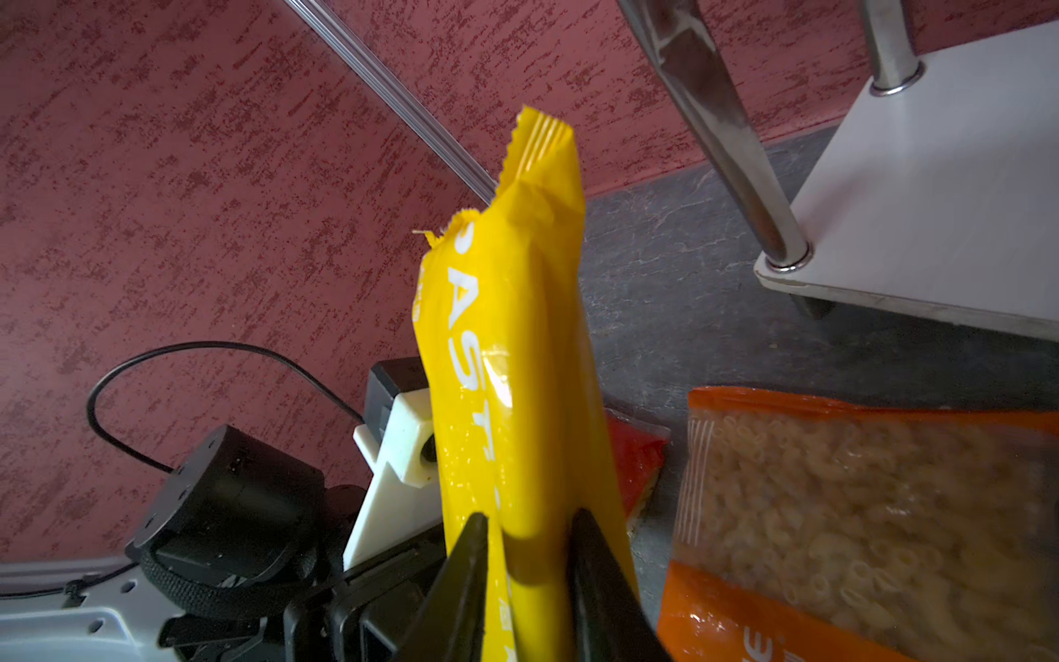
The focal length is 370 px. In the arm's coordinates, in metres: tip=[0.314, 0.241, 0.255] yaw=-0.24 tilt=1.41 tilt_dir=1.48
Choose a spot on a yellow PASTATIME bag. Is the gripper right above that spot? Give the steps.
Yellow PASTATIME bag: at (498, 315)
Spot straight below the gripper: (518, 534)
Error right in the image ≈ 0.028 m (measured parallel to the ground, though from here the point appears left of the landing spot)
Error up in the image ≈ 0.025 m
Image right, in the arm's axes = (cos(yaw), sin(yaw)) = (cos(-0.24), sin(-0.24)) = (0.971, -0.238)
Image up, in the arm's axes = (-sin(yaw), cos(yaw)) = (0.238, 0.971)
Move = error right * image right + error up * image up = 0.028 * (0.971, -0.238) + 0.025 * (0.238, 0.971) = (0.033, 0.018) m
Goal = tip + move = (0.314, 0.241) + (0.033, 0.018) = (0.347, 0.259) m
Distance to move = sqrt(0.033^2 + 0.018^2) = 0.038 m
Lined up (within 0.02 m)? 0.038 >= 0.02, so no
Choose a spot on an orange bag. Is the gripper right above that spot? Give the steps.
Orange bag: at (880, 518)
Spot straight below the gripper: (518, 534)
Error right in the image ≈ 0.070 m
Error up in the image ≈ 0.045 m
Image right, in the arm's axes = (cos(yaw), sin(yaw)) = (cos(-0.24), sin(-0.24)) = (0.971, -0.238)
Image up, in the arm's axes = (-sin(yaw), cos(yaw)) = (0.238, 0.971)
Move = error right * image right + error up * image up = 0.070 * (0.971, -0.238) + 0.045 * (0.238, 0.971) = (0.079, 0.027) m
Goal = tip + move = (0.314, 0.241) + (0.079, 0.027) = (0.393, 0.268) m
Distance to move = sqrt(0.079^2 + 0.027^2) = 0.083 m
Lined up (within 0.02 m)? 0.083 >= 0.02, so no
